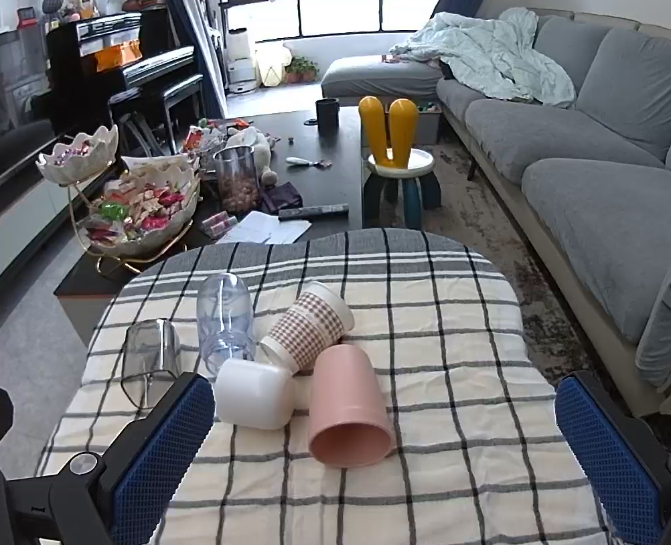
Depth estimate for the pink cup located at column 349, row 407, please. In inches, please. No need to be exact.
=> About 13 inches.
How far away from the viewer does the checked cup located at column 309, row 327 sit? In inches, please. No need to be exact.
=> About 17 inches.
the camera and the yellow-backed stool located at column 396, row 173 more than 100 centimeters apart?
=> Yes.
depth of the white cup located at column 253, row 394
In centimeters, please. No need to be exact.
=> About 36 centimeters.
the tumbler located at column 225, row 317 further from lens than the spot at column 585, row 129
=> No.
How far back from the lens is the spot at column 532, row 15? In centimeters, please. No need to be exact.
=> About 207 centimeters.
